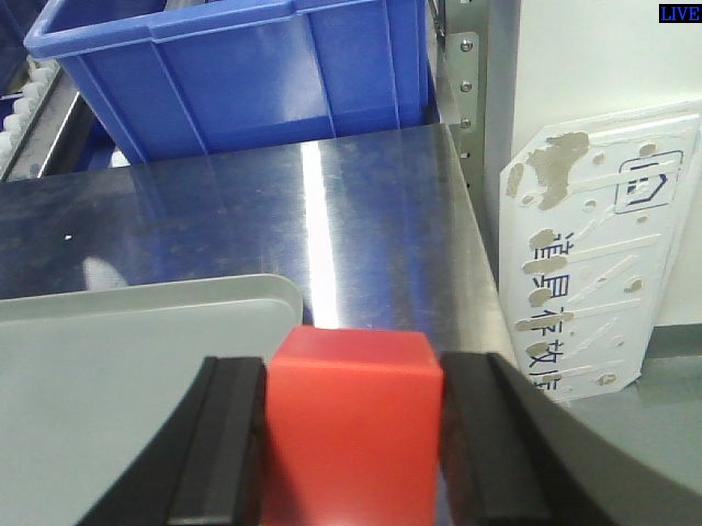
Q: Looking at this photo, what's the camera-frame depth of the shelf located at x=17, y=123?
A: Along the camera's viewing axis, the shelf located at x=17, y=123 is 658 millimetres out.
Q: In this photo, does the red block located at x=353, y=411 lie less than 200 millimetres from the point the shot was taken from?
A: Yes
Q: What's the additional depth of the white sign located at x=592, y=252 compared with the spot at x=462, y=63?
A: The difference in camera distance, the white sign located at x=592, y=252 minus the spot at x=462, y=63, is 276 millimetres.
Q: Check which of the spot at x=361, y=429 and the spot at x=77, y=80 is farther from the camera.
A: Looking at the spot at x=361, y=429 and the spot at x=77, y=80, the one further back is the spot at x=77, y=80.
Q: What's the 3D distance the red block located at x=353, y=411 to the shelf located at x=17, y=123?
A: The estimated distance from the shelf located at x=17, y=123 to the red block located at x=353, y=411 is 708 millimetres.
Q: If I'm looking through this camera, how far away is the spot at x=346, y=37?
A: The camera sees the spot at x=346, y=37 at a depth of 470 millimetres.
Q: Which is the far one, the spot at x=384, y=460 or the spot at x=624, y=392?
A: Checking the spot at x=384, y=460 against the spot at x=624, y=392, the farther from the camera turns out to be the spot at x=624, y=392.
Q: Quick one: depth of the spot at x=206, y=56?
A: The depth of the spot at x=206, y=56 is 475 millimetres.
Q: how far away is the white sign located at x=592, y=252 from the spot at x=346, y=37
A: A string stretched from the spot at x=346, y=37 to the white sign located at x=592, y=252 would measure 644 millimetres.
